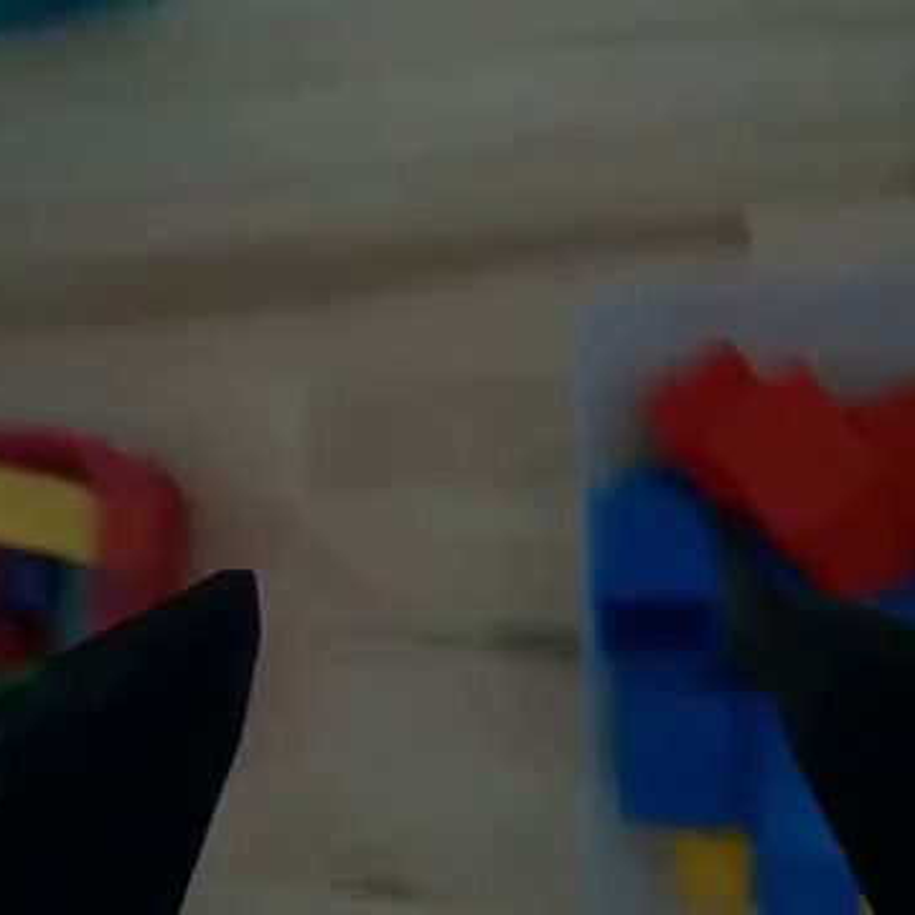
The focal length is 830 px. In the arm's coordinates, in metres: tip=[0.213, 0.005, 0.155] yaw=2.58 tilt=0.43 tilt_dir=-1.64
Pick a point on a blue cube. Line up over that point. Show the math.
Blue cube: pixel (654, 575)
Spot straight below the gripper: (582, 528)
Error right in the image ≈ 0.022 m
Error up in the image ≈ -0.010 m
Image right, in the arm's axes = (cos(yaw), sin(yaw)) = (cos(2.58), sin(2.58)) = (-0.846, 0.533)
Image up, in the arm's axes = (-sin(yaw), cos(yaw)) = (-0.533, -0.846)
Move = error right × image right + error up × image up = 0.022 × (-0.846, 0.533) + (-0.010) × (-0.533, -0.846) = (-0.013, 0.020) m
New position = tip + move = (0.213, 0.005) + (-0.013, 0.020) = (0.200, 0.025) m
Length of the move = √((-0.013)² + 0.020²) = 0.024 m
Lined up already (within 0.02 m)? 0.024 ≥ 0.02, so no
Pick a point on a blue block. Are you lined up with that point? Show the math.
Blue block: pixel (677, 758)
Spot straight below the gripper: (582, 528)
Error right in the image ≈ 0.028 m
Error up in the image ≈ -0.063 m
Image right, in the arm's axes = (cos(yaw), sin(yaw)) = (cos(2.58), sin(2.58)) = (-0.846, 0.533)
Image up, in the arm's axes = (-sin(yaw), cos(yaw)) = (-0.533, -0.846)
Move = error right × image right + error up × image up = 0.028 × (-0.846, 0.533) + (-0.063) × (-0.533, -0.846) = (0.010, 0.068) m
New position = tip + move = (0.213, 0.005) + (0.010, 0.068) = (0.223, 0.073) m
Length of the move = √(0.010² + 0.068²) = 0.069 m
Lined up (within 0.02 m)? 0.069 ≥ 0.02, so no
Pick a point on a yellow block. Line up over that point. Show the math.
Yellow block: pixel (21, 509)
Spot straight below the gripper: (582, 528)
Error right in the image ≈ -0.182 m
Error up in the image ≈ 0.006 m
Image right, in the arm's axes = (cos(yaw), sin(yaw)) = (cos(2.58), sin(2.58)) = (-0.846, 0.533)
Image up, in the arm's axes = (-sin(yaw), cos(yaw)) = (-0.533, -0.846)
Move = error right × image right + error up × image up = -0.182 × (-0.846, 0.533) + 0.006 × (-0.533, -0.846) = (0.151, -0.102) m
New position = tip + move = (0.213, 0.005) + (0.151, -0.102) = (0.364, -0.097) m
Length of the move = √(0.151² + (-0.102)²) = 0.182 m
Lined up already (within 0.02 m)? 0.182 ≥ 0.02, so no
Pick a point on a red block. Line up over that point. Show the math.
Red block: pixel (690, 402)
Spot straight below the gripper: (582, 528)
Error right in the image ≈ 0.033 m
Error up in the image ≈ 0.038 m
Image right, in the arm's axes = (cos(yaw), sin(yaw)) = (cos(2.58), sin(2.58)) = (-0.846, 0.533)
Image up, in the arm's axes = (-sin(yaw), cos(yaw)) = (-0.533, -0.846)
Move = error right × image right + error up × image up = 0.033 × (-0.846, 0.533) + 0.038 × (-0.533, -0.846) = (-0.048, -0.015) m
New position = tip + move = (0.213, 0.005) + (-0.048, -0.015) = (0.165, -0.010) m
Length of the move = √((-0.048)² + (-0.015)²) = 0.050 m
Lined up already (within 0.02 m)? 0.050 ≥ 0.02, so no
